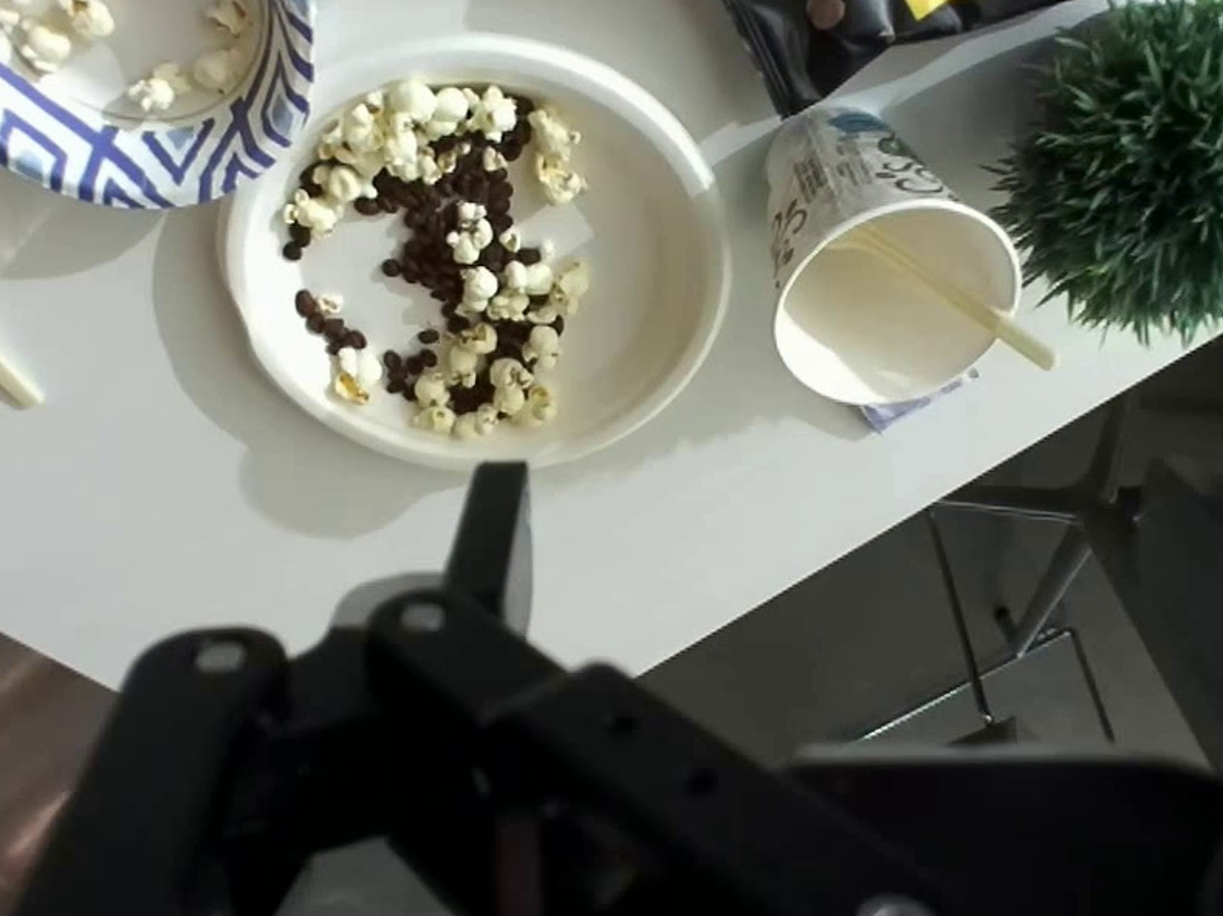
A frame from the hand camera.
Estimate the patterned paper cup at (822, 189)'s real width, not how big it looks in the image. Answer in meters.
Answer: 0.085
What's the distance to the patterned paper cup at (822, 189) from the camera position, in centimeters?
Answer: 41.8
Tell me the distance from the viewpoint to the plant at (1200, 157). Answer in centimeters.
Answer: 38.3
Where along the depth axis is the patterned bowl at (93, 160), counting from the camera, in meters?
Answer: 0.447
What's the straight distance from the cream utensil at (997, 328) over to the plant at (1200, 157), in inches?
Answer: 3.4
